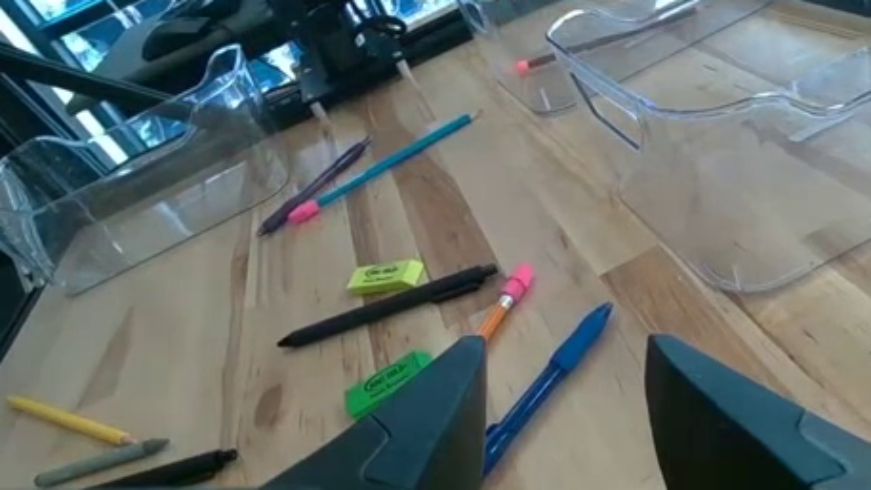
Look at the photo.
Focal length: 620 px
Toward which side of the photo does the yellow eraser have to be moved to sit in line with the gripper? right
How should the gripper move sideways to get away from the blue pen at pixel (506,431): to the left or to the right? right
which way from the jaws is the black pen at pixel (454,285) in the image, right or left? left
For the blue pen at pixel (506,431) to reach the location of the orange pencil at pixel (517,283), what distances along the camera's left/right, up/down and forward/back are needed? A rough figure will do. 5 millimeters to the right, 63 millimeters up, 72 millimeters forward
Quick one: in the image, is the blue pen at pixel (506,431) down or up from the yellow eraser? down
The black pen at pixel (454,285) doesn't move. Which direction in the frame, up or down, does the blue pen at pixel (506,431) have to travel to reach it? up
